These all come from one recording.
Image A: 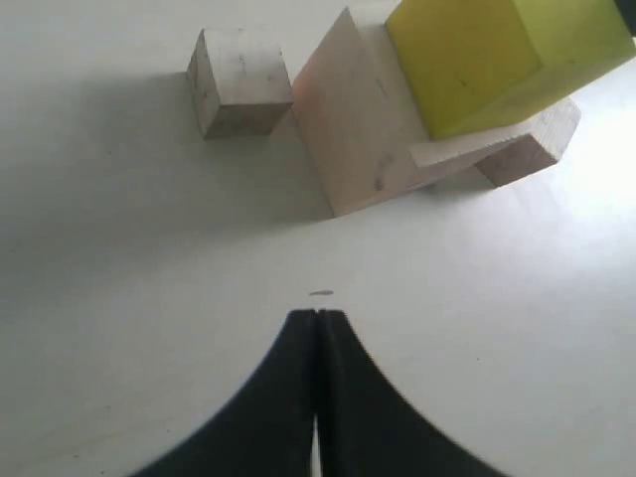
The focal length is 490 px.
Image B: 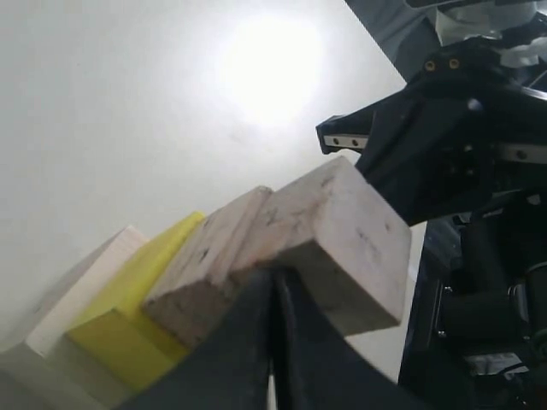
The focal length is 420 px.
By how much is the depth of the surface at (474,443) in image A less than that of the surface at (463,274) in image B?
1.149 m.
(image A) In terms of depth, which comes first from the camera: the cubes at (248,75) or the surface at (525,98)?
The surface at (525,98).
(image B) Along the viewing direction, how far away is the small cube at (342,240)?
0.115 m.
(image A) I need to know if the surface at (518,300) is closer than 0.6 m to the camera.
Yes.
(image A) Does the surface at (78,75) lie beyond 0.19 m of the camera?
Yes.
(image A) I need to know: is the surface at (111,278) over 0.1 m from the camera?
Yes.
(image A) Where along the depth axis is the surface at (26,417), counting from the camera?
0.194 m.
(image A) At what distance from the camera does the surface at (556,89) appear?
0.194 m.
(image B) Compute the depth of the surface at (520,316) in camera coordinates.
0.456 m.
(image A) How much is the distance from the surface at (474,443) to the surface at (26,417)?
0.221 m.
